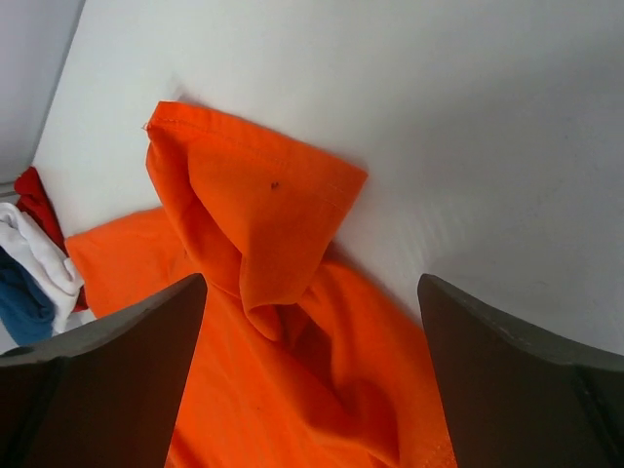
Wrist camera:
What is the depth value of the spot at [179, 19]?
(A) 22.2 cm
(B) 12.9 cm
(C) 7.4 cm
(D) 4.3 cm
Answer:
(A) 22.2 cm
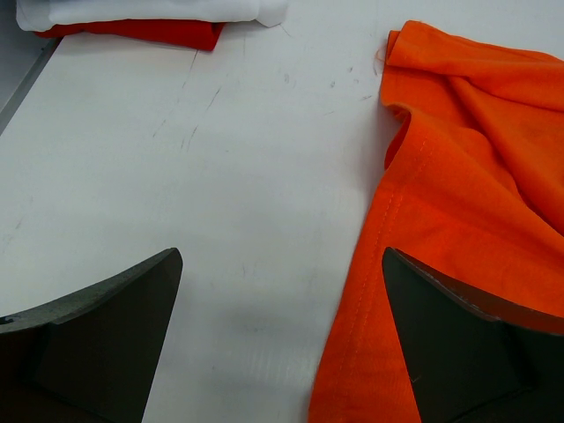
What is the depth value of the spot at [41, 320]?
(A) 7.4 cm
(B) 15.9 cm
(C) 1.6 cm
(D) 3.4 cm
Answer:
(A) 7.4 cm
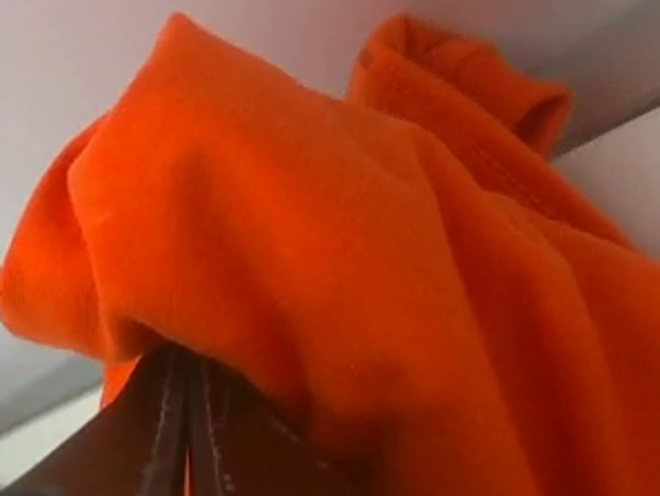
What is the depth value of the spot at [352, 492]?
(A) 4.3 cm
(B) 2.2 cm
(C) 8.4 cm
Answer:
(C) 8.4 cm
